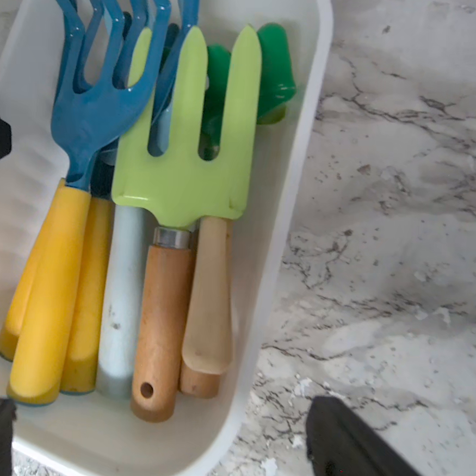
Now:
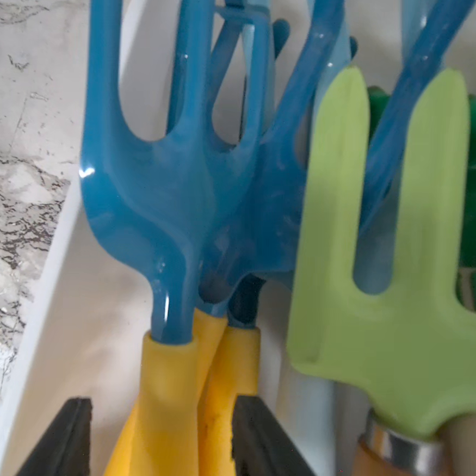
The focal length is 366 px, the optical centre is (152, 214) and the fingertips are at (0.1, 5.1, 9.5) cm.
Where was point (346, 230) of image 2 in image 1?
[145, 122]
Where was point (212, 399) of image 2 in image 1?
[87, 235]
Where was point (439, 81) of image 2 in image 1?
[191, 35]
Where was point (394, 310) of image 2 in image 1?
[167, 164]
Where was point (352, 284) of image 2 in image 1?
[146, 152]
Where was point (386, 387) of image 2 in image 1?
[159, 201]
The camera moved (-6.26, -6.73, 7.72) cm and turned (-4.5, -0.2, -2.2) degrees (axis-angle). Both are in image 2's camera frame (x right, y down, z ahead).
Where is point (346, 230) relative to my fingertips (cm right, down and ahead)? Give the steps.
Match in image 1: (145, 122)
Lens distortion: small
With the camera's turn undone = (145, 122) rotated by (4.5, 0.2, 2.2) degrees = (150, 91)
Shift in x = 150 - 346 = -196 px
Pixels from centre = 150 - 152 = -2 px
Depth = (focal length · move right - pixels from centre · move ahead) / shift = (366 · (-6.26) - (-2) · 7.72) / (-196) = (-2291.16 - (-15.44)) / (-196) = -2275.72 / (-196) = 11.6 cm
Right of the camera = (x - centre x) · depth / focal length = (346 - 152) · 11.6 / 366 = 6.1 cm
Down from the camera = (y - centre y) · depth / focal length = (230 - 214) · 11.6 / 366 = 0.5 cm
From the fingertips = (right, down, depth) - fingertips = (6.1, 0.5, 11.6) - (0.1, 5.1, 9.5) = (6.0, -4.6, 2.1) cm
Would closing now pinch that exact spot? no
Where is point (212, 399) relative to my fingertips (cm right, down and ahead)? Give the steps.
Match in image 1: (87, 235)
Lens distortion: small
With the camera's turn undone = (87, 235) rotated by (4.5, 0.2, 2.2) degrees = (88, 204)
Shift in y = 204 - 399 = -195 px
Pixels from centre = 204 - 214 = -10 px
Depth = (focal length · move down - pixels from centre · move ahead) / shift = (366 · (-6.73) - (-10) · 7.72) / (-195) = (-2463.18 - (-77.2)) / (-195) = -2385.98 / (-195) = 12.2 cm
Right of the camera ≈ 2.0 cm
Down from the camera ≈ 5.7 cm
From the fingertips = (right, down, depth) - fingertips = (2.0, 5.7, 12.2) - (0.1, 5.1, 9.5) = (1.9, 0.6, 2.7) cm
Would closing now pinch that exact spot? no
